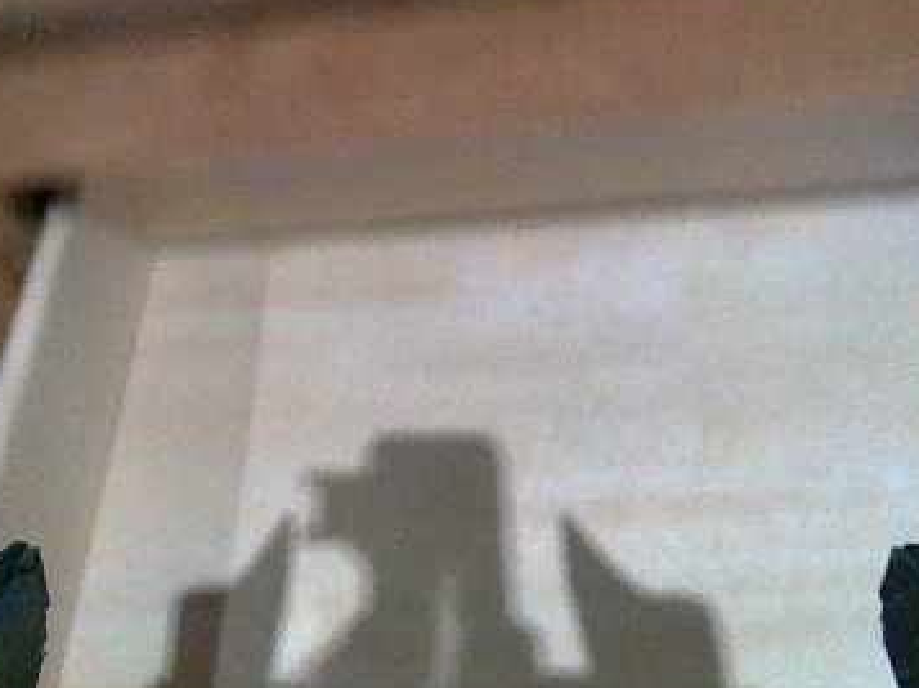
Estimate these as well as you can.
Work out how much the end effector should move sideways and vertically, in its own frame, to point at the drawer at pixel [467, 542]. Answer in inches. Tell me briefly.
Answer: Move 0.9 in right and 6.6 in down.
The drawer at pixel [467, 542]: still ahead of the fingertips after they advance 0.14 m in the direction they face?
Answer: Yes
